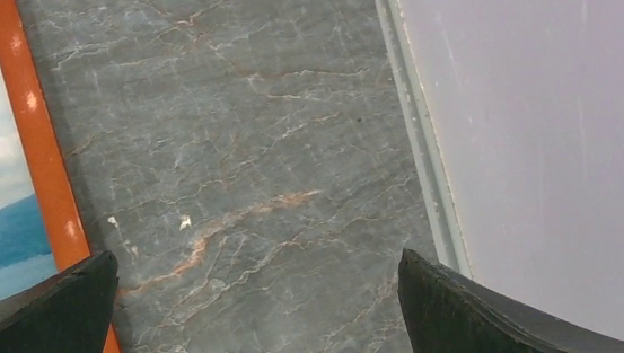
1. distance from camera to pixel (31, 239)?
28.0 centimetres.
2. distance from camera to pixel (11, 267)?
27.2 centimetres.
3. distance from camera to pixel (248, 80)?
37.9 centimetres.
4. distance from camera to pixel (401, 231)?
37.2 centimetres.
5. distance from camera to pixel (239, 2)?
40.3 centimetres.
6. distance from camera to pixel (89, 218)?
30.5 centimetres.
